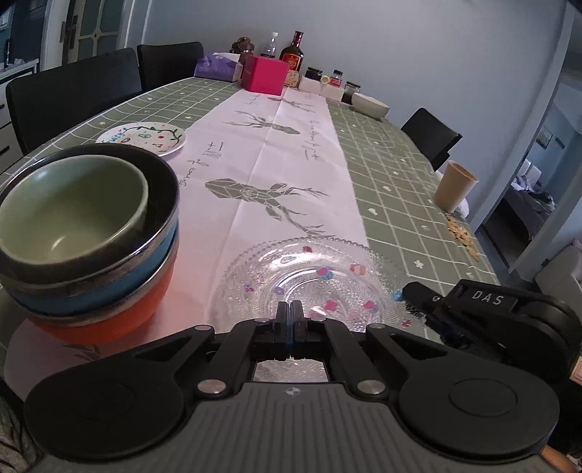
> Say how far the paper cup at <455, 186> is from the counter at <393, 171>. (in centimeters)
14.2 cm
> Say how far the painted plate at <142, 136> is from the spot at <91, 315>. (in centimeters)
36.3 cm
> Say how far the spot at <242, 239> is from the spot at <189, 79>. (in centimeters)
78.2 cm
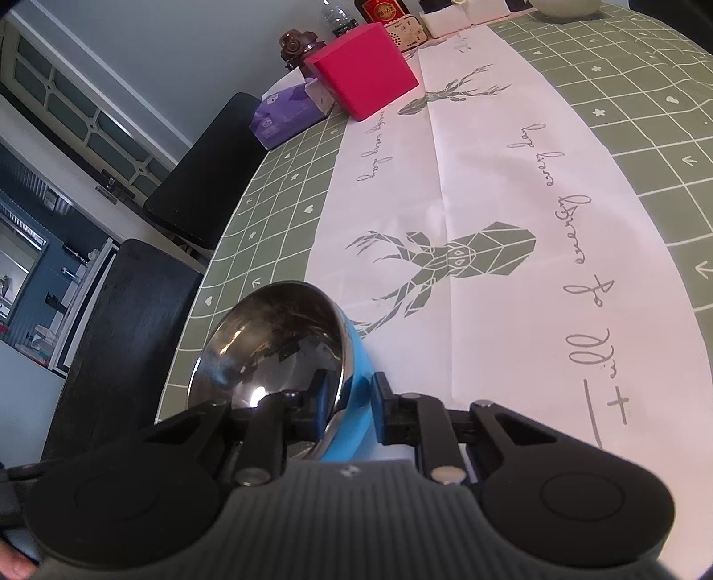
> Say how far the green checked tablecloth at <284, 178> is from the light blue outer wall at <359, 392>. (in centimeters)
42.3 cm
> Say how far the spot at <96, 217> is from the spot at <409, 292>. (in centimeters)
182.2 cm
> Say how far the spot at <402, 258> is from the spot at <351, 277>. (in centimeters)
4.8 cm
